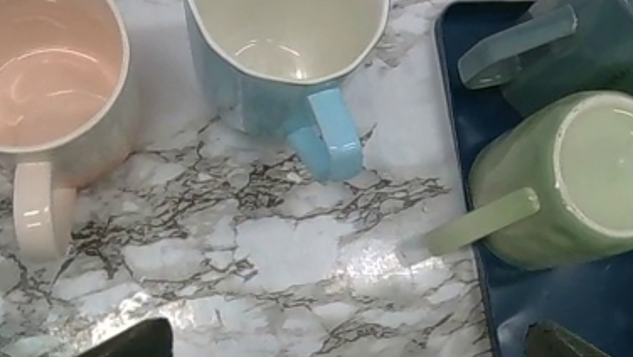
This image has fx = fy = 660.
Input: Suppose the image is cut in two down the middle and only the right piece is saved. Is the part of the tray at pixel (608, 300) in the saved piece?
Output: Yes.
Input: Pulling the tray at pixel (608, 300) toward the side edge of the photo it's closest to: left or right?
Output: Right.
